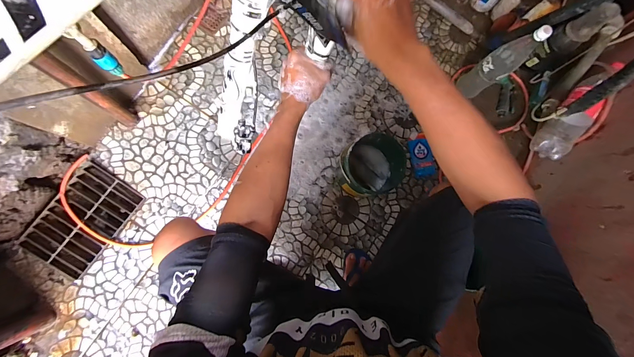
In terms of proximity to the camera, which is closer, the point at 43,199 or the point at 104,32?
the point at 104,32

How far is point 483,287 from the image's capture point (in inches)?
11.00

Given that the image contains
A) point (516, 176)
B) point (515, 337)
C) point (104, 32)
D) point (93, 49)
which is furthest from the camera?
point (104, 32)

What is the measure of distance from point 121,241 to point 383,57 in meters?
0.881

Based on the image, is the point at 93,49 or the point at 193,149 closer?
the point at 93,49

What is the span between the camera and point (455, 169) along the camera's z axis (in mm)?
349

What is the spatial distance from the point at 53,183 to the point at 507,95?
1492 mm

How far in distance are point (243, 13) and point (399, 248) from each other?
1.780 ft

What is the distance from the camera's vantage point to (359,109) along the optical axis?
0.945 meters

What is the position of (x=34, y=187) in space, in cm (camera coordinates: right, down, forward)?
(-77.8, 2.5, 74.8)

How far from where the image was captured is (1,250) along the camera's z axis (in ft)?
2.419

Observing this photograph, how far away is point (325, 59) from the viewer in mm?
475

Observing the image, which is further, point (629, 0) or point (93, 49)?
point (629, 0)

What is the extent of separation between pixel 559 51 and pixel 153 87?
1322mm

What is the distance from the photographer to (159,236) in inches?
21.29

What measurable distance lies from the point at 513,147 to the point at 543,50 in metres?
0.331

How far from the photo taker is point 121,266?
0.798 meters

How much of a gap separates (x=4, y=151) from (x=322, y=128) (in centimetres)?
78.4

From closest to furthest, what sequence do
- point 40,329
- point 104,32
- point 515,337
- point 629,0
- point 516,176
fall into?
point 515,337 → point 516,176 → point 104,32 → point 40,329 → point 629,0

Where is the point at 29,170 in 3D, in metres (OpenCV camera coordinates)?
(-0.714, -0.019, 0.676)

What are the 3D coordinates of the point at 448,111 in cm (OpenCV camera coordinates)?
(16.2, -8.2, 33.4)

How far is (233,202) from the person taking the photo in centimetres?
39.6

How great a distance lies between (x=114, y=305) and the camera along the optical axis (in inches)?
30.55
